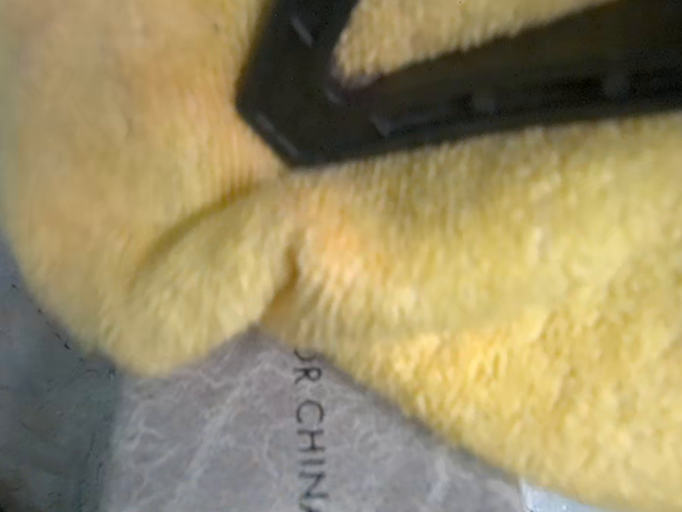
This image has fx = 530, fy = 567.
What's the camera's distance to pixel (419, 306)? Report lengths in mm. Close to 73mm.
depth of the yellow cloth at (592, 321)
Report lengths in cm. Around 7.2cm.
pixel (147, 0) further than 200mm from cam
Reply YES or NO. NO
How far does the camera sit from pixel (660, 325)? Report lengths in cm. Roughly 7.0cm.
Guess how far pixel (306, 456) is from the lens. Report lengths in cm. That's 7.9cm.
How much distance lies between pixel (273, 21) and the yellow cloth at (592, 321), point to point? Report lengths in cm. Close to 5.5cm.
